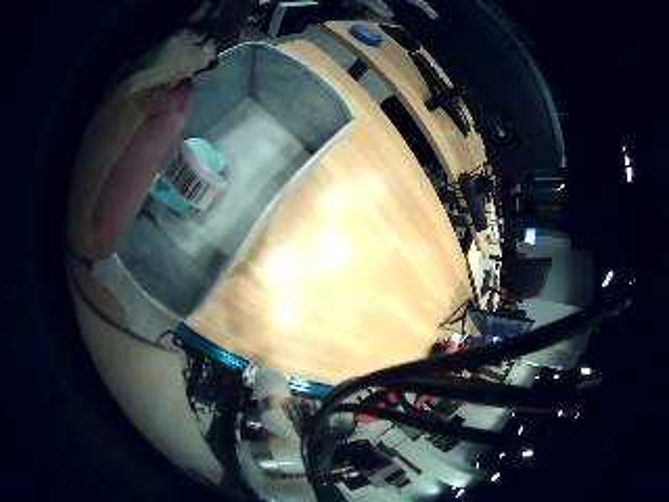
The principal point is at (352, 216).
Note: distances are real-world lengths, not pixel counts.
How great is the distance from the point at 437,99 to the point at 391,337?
2.645 feet

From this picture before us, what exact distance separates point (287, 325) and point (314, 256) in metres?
0.169

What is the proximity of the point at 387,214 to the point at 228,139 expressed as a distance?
41.0cm

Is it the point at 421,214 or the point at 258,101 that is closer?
the point at 258,101

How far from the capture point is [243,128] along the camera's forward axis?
233mm

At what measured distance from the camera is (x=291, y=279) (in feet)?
1.004

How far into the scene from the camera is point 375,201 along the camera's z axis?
1.311 feet

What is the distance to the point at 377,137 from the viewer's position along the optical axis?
400 millimetres

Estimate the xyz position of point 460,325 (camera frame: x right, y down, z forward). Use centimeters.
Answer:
(82.1, 69.8, 88.2)

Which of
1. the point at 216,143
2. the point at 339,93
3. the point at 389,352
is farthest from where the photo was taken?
the point at 389,352

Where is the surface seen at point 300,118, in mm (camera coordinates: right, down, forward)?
(-88, -199, 233)

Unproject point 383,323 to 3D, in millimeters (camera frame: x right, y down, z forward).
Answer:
(104, 284, 434)

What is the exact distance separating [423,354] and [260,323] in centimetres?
84.8

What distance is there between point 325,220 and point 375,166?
0.202 metres

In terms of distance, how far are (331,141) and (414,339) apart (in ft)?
2.345

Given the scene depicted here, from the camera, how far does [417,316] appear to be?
0.515m

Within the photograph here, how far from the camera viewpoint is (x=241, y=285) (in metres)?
0.258

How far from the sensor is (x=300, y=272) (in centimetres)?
31.4

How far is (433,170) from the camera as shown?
1498 mm

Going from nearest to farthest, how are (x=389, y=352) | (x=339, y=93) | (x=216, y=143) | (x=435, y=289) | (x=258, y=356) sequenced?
(x=339, y=93) → (x=216, y=143) → (x=258, y=356) → (x=389, y=352) → (x=435, y=289)

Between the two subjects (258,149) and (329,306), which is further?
(329,306)

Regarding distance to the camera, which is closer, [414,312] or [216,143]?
[216,143]

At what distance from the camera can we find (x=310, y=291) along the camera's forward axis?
0.326 metres
